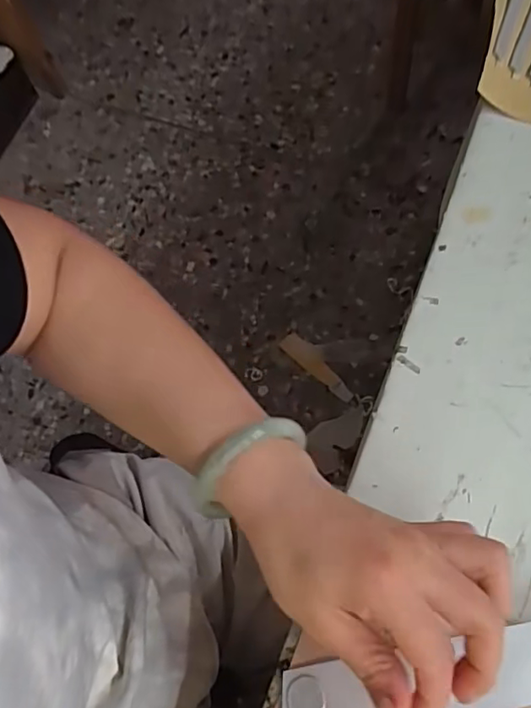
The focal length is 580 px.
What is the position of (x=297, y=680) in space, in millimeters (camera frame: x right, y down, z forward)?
(16, 168, 271)

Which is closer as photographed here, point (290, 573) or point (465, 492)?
point (290, 573)

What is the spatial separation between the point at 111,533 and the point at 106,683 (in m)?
0.099

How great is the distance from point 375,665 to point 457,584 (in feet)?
0.167

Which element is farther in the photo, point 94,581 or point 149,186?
point 149,186

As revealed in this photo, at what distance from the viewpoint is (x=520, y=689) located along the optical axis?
251 millimetres

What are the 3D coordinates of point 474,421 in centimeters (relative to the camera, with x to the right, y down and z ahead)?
(13.4, 4.4, 35.5)

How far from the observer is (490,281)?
405 millimetres

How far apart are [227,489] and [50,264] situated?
15.2 cm

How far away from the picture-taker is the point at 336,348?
119.2 centimetres

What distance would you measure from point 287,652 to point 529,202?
1.155 feet

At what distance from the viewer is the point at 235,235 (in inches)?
54.38

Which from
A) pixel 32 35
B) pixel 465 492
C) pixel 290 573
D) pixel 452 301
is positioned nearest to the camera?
pixel 290 573

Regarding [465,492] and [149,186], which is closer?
[465,492]

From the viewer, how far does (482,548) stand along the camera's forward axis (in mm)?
246

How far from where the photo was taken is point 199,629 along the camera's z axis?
0.374 metres

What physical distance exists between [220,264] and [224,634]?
101.8cm

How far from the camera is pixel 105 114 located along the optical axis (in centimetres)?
158.3

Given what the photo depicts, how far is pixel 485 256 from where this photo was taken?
1.358ft

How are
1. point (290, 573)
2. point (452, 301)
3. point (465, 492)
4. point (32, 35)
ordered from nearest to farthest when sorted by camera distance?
point (290, 573)
point (465, 492)
point (452, 301)
point (32, 35)

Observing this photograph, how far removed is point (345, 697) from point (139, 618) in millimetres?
133

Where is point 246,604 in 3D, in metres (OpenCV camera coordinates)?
(-0.015, 0.196, 0.425)

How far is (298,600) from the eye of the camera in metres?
0.246
